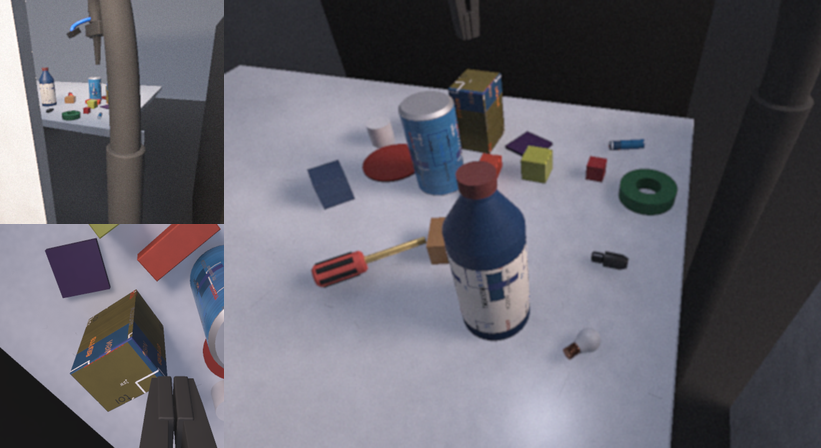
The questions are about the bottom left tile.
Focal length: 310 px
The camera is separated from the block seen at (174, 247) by 28 centimetres.
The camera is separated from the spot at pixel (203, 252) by 30 centimetres.
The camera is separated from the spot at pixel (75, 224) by 30 centimetres.
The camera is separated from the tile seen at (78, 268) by 31 centimetres.
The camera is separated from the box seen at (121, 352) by 25 centimetres.
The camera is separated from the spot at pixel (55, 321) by 35 centimetres.
